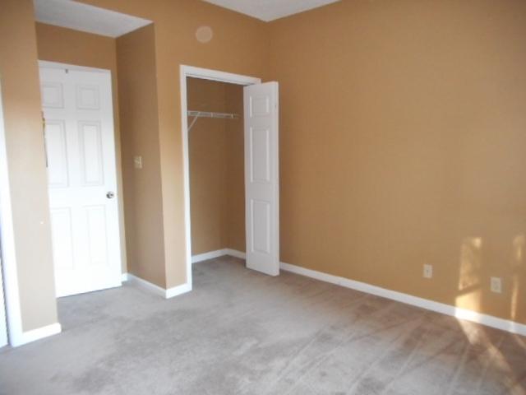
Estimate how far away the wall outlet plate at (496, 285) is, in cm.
286.5
